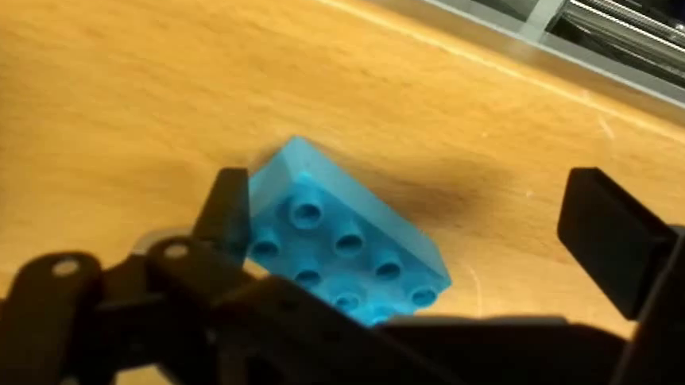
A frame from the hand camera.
i need the depth for the blue brick at [338, 224]
(in mm)
=> about 166 mm
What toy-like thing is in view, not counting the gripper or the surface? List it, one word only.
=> Brick
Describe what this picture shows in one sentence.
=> A blue studded toy brick sits on a light wooden surface between the black fingers of a gripper, with a grey-edged frame at the top right.
camera distance: the spot at pixel [500, 47] less than the spot at pixel [562, 263]? Write 1 for yes and 0 for no.
=> 1
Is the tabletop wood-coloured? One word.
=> Yes
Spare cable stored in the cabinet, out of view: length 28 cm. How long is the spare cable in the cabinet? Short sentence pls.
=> The spare cable is 28 cm long.
